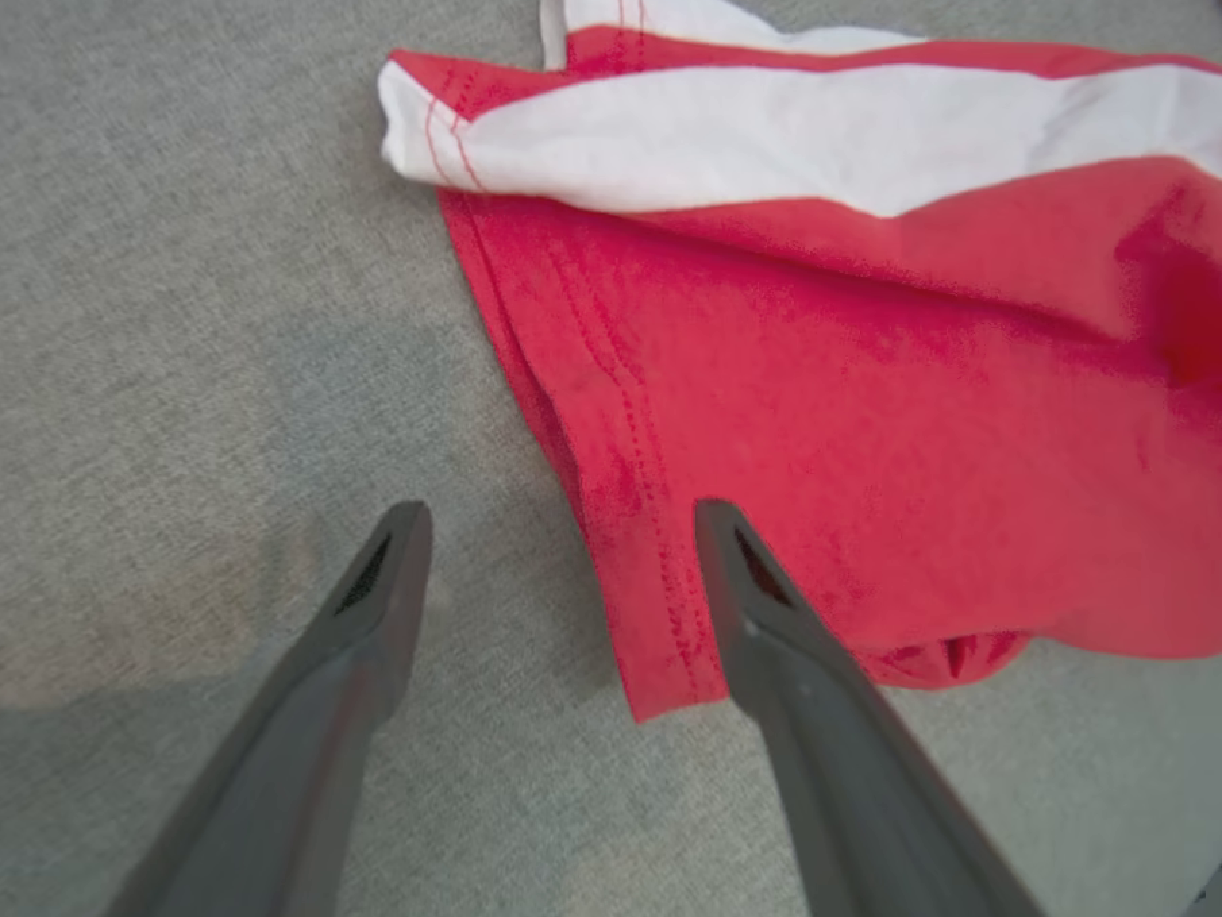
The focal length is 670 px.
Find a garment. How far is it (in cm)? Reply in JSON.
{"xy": [972, 335], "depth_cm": 18.7}
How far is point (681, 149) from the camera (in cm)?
14.6
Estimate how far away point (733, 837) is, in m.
0.16
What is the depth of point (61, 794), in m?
0.12
